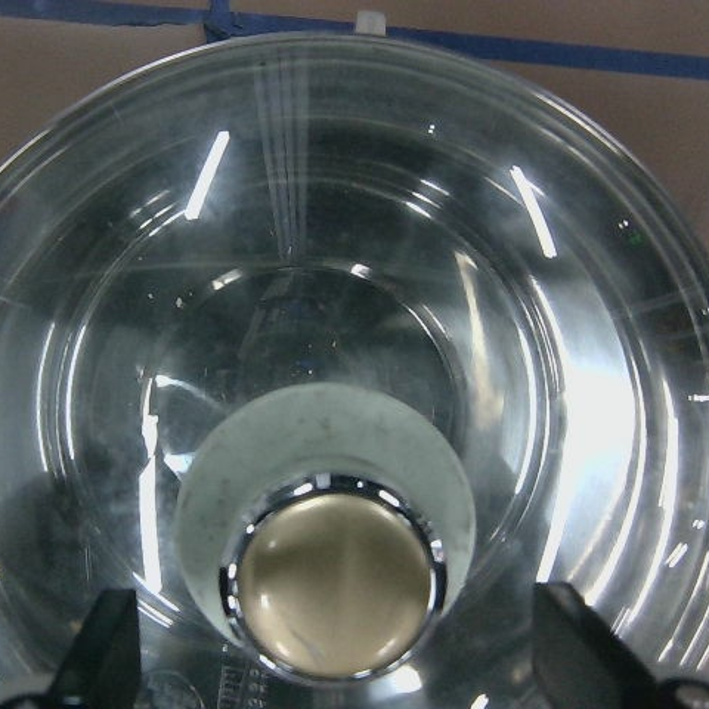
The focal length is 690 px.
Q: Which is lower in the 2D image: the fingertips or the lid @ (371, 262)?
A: the fingertips
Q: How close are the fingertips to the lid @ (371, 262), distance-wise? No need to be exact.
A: around 6 inches
